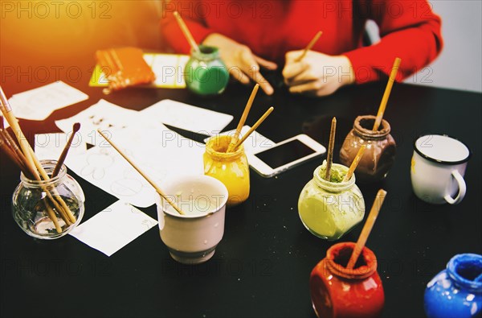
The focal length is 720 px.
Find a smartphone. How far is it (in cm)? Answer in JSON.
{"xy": [285, 155], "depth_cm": 99.4}
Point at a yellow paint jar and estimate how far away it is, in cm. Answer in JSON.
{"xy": [227, 167], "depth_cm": 86.2}
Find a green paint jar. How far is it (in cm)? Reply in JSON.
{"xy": [331, 204], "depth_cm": 80.6}
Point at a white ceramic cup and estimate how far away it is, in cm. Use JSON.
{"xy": [196, 218], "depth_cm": 75.7}
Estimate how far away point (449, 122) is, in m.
1.109
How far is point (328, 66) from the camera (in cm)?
120.5
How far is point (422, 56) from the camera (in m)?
1.272
